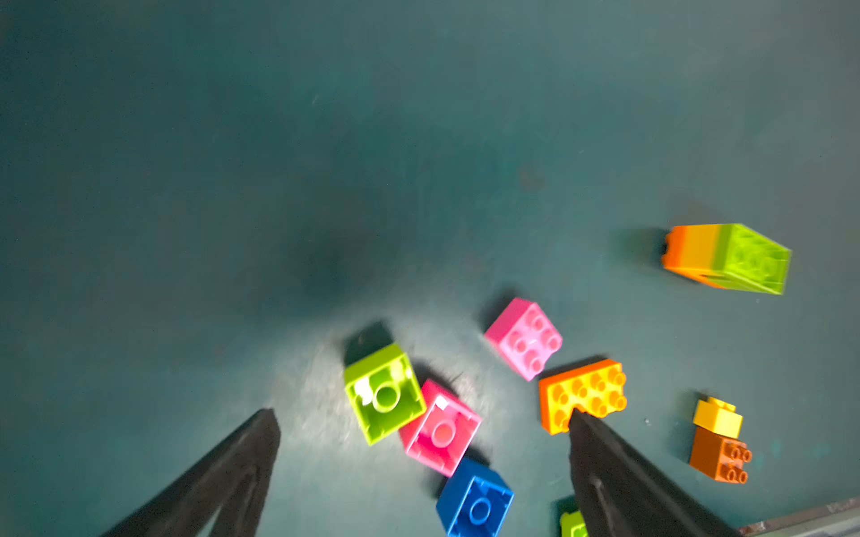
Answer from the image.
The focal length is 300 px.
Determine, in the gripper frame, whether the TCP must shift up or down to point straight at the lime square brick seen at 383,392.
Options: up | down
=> down
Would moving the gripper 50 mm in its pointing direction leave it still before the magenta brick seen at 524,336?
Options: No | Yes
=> Yes
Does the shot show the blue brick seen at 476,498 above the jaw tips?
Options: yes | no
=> no
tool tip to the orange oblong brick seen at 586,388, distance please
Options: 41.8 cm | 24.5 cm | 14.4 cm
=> 14.4 cm
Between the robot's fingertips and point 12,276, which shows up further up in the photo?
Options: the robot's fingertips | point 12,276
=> point 12,276
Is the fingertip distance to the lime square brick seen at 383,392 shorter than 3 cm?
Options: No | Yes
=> No
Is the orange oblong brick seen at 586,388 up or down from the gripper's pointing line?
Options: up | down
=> down
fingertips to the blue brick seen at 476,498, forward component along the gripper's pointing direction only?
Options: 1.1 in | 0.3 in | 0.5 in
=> 1.1 in
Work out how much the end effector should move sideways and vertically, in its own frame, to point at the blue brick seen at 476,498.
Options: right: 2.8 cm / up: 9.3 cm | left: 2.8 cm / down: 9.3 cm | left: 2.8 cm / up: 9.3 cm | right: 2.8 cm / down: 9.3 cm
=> right: 2.8 cm / down: 9.3 cm
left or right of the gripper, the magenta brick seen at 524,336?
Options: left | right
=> right
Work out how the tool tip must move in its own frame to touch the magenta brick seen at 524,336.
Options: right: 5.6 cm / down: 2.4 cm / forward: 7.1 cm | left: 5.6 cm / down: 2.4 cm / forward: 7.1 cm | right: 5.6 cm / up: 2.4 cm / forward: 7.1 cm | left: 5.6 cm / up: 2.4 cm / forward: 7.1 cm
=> right: 5.6 cm / down: 2.4 cm / forward: 7.1 cm
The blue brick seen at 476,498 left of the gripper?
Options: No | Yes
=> No
